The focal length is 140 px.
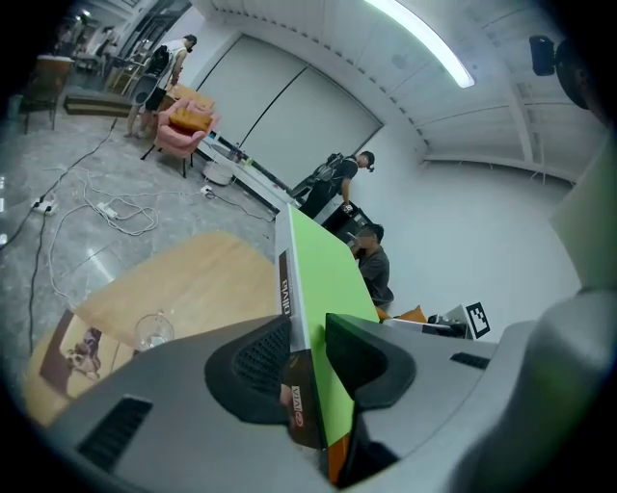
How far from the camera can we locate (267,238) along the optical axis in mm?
2018

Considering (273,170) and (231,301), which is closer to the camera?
(231,301)

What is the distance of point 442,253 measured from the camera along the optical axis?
129.8 cm

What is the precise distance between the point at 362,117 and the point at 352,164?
5.208 ft

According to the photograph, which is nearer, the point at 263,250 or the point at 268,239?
the point at 263,250

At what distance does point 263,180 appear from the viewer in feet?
8.894

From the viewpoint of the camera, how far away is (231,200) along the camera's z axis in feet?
6.732

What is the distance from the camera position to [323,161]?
2706mm

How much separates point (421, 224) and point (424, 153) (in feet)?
6.289

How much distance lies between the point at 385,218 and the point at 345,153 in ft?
5.004

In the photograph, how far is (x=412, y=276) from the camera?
4.898 ft

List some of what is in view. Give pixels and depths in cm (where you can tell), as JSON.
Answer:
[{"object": "book", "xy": [323, 280]}, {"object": "pale wooden table", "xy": [194, 280], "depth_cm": 44.2}]

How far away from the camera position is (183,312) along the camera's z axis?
342 mm

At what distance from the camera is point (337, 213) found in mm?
2456

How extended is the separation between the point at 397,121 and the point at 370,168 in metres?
1.533

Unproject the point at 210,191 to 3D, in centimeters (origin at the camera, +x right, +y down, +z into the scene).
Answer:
(-139.2, -73.6, 179.7)

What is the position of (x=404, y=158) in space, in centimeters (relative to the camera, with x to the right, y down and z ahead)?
(198.2, -173.9, 244.2)

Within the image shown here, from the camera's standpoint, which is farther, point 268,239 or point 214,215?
point 268,239
